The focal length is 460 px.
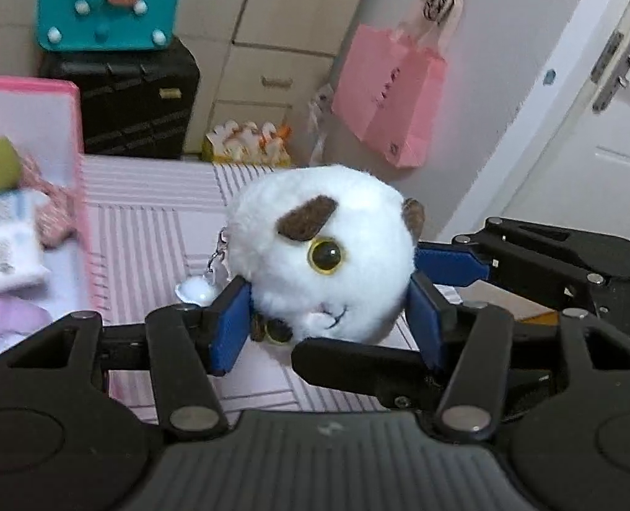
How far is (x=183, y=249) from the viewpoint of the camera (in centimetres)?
40.4

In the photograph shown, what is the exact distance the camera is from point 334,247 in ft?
0.441

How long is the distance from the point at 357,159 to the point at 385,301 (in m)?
1.150

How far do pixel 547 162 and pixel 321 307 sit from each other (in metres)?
0.967

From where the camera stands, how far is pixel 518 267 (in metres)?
0.191

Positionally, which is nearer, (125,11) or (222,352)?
(222,352)

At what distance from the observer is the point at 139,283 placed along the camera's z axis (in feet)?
1.180

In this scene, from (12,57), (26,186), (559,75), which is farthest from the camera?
(12,57)

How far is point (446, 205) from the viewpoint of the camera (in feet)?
3.298

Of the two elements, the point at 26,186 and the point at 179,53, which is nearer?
the point at 26,186

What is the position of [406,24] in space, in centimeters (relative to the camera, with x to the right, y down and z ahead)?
(22.4, -55.8, 101.4)

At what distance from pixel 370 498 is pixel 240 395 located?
0.964ft

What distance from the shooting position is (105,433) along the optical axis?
59mm

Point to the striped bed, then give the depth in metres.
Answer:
(160,228), 0.409 metres

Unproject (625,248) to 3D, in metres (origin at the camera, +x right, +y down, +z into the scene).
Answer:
(0.149, 0.003, 0.188)

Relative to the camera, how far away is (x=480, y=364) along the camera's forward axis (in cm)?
8.0

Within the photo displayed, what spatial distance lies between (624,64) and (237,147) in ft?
3.452

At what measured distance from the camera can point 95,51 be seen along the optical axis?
816mm
